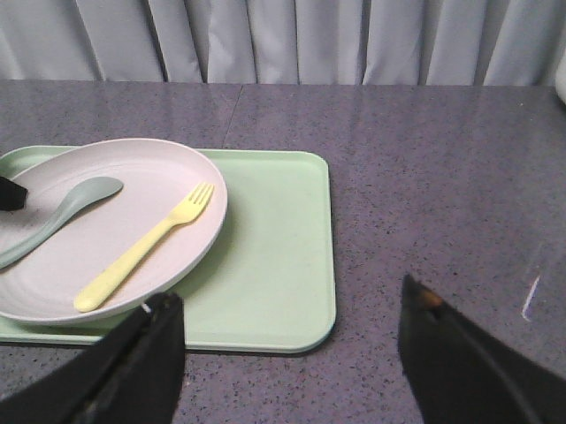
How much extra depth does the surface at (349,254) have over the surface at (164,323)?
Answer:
28.8 centimeters
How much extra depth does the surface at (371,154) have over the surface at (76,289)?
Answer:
17.0 centimeters
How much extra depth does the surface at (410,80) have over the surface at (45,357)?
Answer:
37.7 centimeters
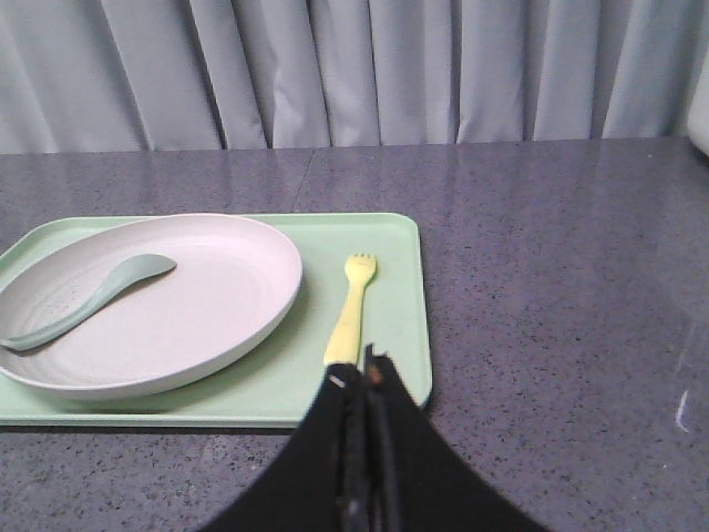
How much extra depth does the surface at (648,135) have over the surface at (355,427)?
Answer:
63.0 centimeters
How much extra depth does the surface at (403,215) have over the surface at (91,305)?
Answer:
9.8 centimeters
